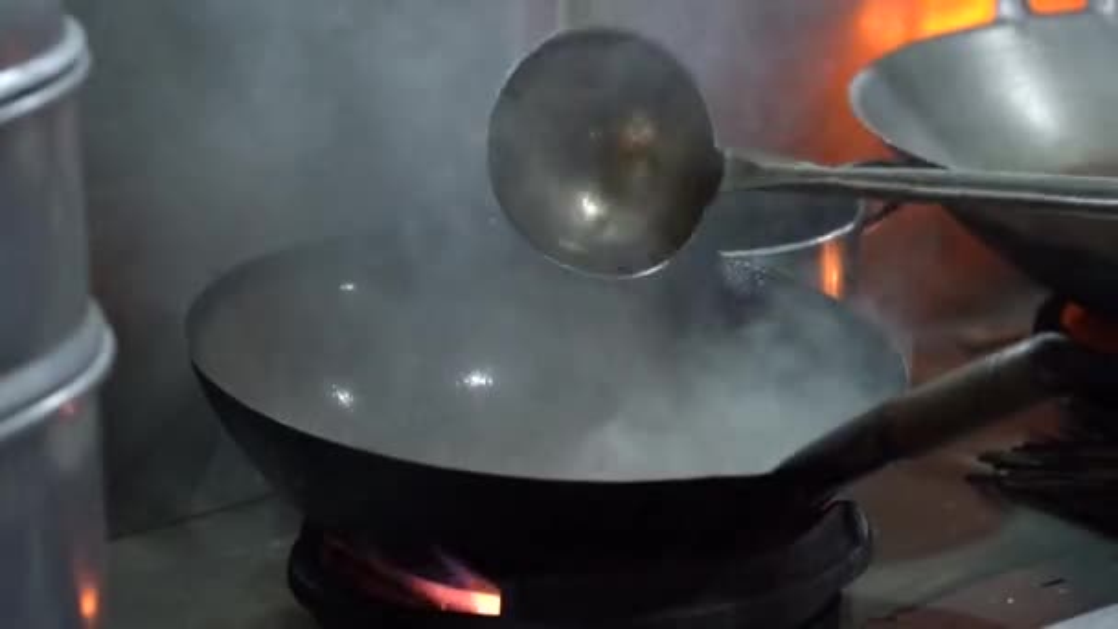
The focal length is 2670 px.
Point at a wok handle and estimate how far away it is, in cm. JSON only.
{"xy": [942, 411], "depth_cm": 120.2}
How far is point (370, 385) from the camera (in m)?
1.506
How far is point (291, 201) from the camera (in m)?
1.520
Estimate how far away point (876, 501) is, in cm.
153.1
